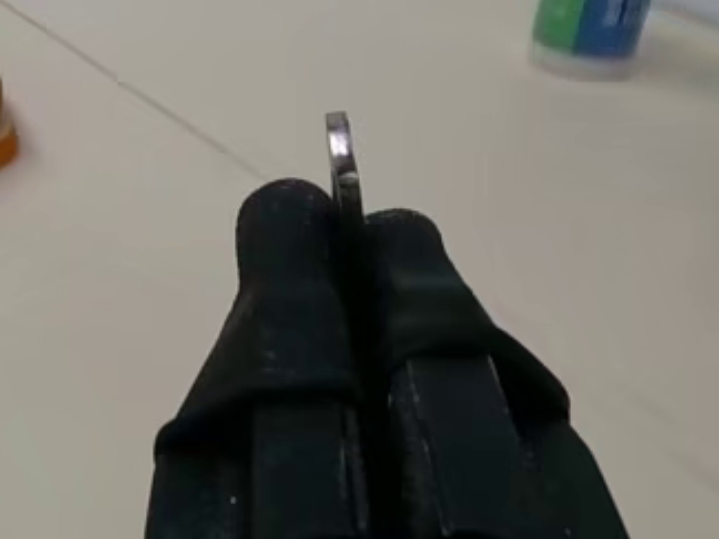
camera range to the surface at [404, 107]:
44 centimetres
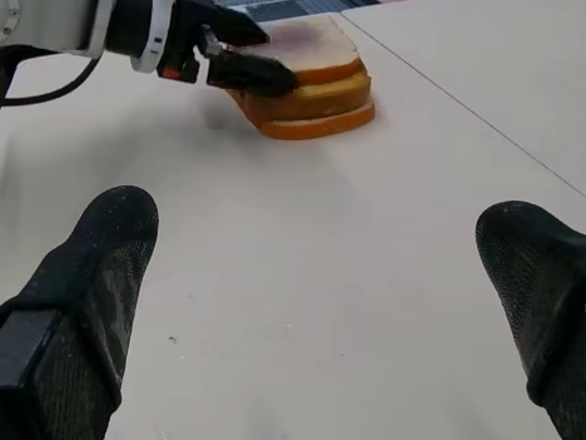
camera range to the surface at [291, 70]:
35 centimetres
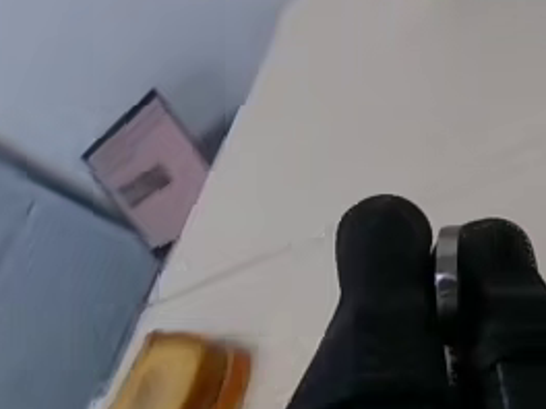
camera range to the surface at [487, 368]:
7 centimetres
